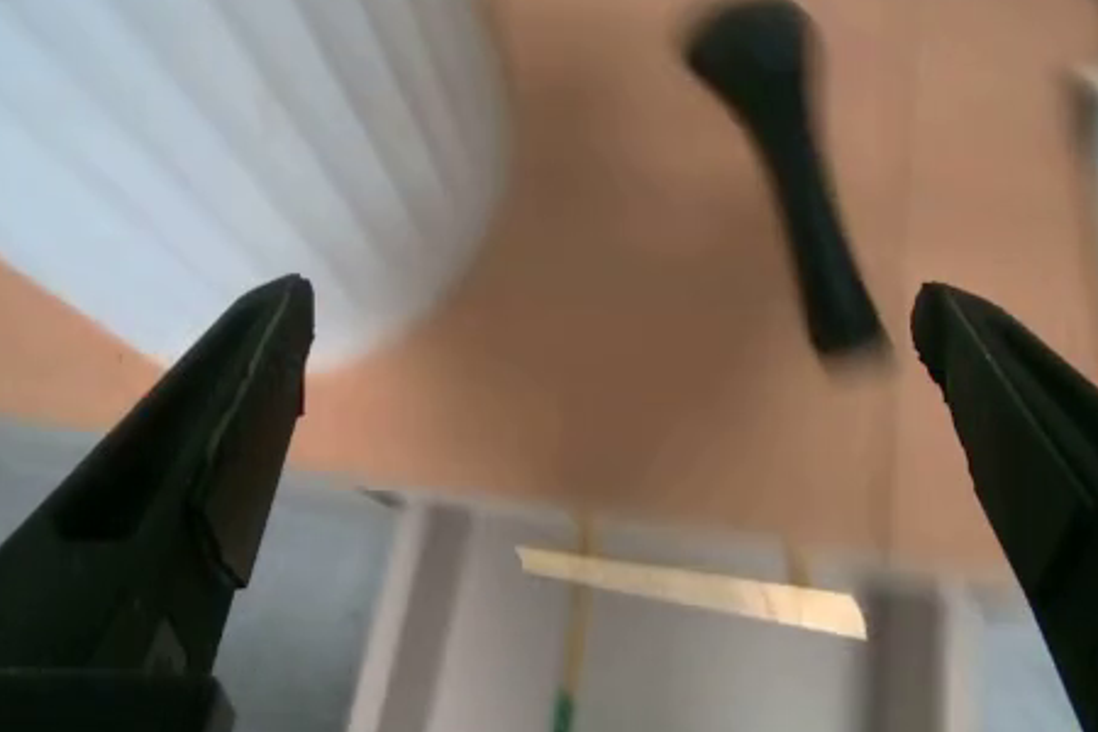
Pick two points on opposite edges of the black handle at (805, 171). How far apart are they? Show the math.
True span ≈ 13.9 cm
Edge pixels: (729, 0), (884, 346)
Span in pixels = √((884 - 729)² + (346 - 0)²) = 379 px
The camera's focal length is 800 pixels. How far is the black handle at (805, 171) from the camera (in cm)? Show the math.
Depth = focal length × true span / span in pixels = 800 × 13.9 / 379 = 29.3 cm
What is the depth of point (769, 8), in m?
0.292
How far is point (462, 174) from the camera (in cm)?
27.2
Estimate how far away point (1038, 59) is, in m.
0.282
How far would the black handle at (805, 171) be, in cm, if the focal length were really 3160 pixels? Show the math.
Depth = focal length × true span / span in pixels = 3160 × 13.9 / 379 = 115.9 cm
